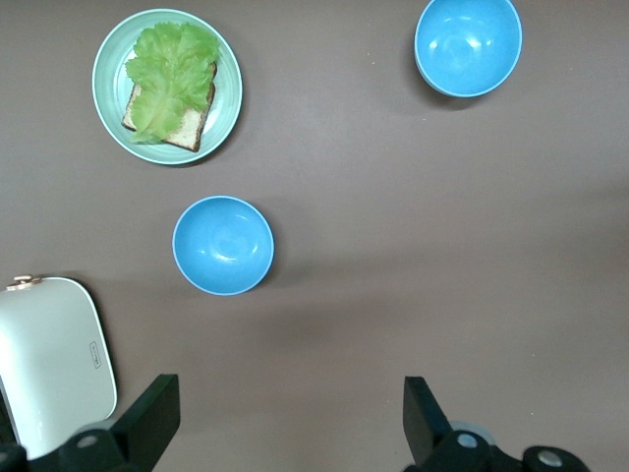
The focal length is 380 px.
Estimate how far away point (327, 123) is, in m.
0.536
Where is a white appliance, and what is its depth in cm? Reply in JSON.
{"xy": [57, 383], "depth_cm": 46.2}
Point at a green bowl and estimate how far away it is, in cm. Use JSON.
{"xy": [112, 86], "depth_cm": 51.6}
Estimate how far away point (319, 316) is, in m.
0.576
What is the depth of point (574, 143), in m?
0.540
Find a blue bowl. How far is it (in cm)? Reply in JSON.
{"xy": [223, 246], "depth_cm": 54.9}
